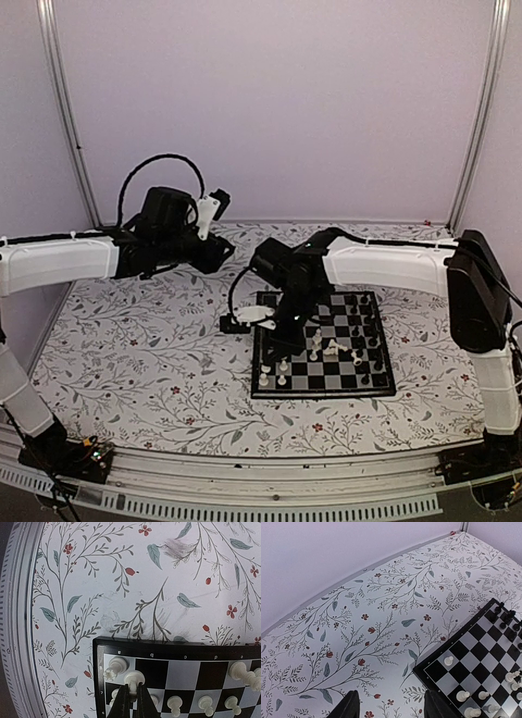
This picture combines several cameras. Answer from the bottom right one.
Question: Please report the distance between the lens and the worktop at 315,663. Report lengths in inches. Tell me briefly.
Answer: Relative to the camera, the worktop at 315,663 sits at a depth of 11.7 inches.

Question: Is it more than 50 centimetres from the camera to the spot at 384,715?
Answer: No.

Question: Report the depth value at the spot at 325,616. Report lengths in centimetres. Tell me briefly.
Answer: Looking through the camera, the spot at 325,616 is about 36.5 centimetres away.

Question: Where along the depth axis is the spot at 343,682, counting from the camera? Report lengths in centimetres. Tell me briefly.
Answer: Looking through the camera, the spot at 343,682 is about 27.4 centimetres away.

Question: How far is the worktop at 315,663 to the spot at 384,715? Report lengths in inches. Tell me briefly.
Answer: Going straight from the worktop at 315,663 to the spot at 384,715 covers 7.0 inches.

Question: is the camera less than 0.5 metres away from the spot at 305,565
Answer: Yes.

